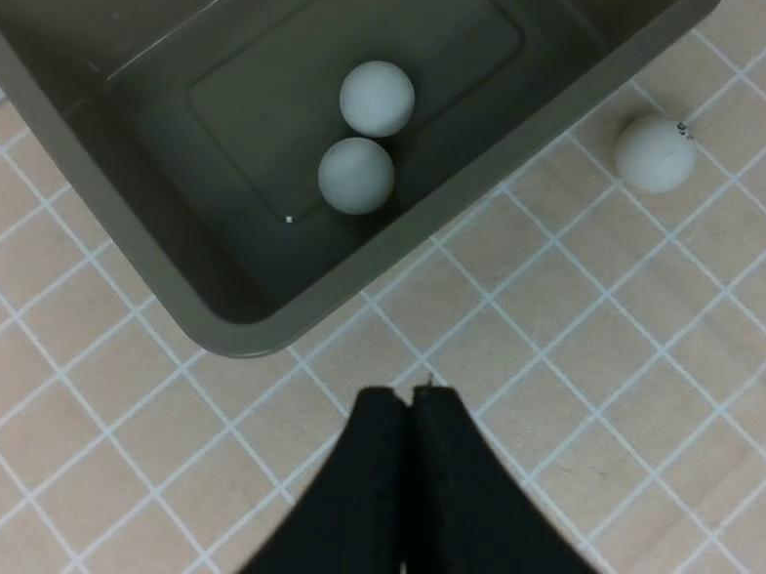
the white table tennis ball located at (378, 92) depth (m): 0.441
width (the white table tennis ball located at (378, 92)) (m): 0.038
